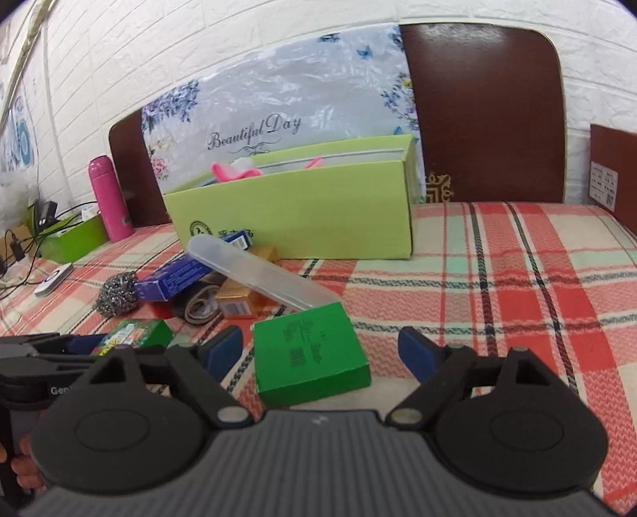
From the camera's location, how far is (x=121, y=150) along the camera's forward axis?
20.80 inches

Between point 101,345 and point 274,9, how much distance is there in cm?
48.1

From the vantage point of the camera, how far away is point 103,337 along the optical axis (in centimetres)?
20.2

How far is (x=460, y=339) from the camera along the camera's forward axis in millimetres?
167

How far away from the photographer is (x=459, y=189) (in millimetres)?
356

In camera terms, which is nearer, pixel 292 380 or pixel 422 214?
pixel 292 380

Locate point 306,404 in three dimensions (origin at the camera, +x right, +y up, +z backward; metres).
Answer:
(-0.006, -0.074, -0.136)

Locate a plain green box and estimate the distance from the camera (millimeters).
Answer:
(311, 354), 143 millimeters

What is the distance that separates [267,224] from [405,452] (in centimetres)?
25.9

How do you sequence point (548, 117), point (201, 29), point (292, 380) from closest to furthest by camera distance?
point (292, 380) < point (548, 117) < point (201, 29)

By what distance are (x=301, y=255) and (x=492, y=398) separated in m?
0.246

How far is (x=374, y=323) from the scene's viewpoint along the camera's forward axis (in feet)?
0.656

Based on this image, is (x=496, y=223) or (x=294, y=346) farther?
(x=496, y=223)

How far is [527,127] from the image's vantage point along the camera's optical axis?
0.280 meters

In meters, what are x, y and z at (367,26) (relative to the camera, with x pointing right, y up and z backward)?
(0.065, 0.312, -0.305)

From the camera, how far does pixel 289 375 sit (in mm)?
134

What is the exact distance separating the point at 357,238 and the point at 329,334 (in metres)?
0.125

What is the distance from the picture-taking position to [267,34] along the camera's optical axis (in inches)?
13.75
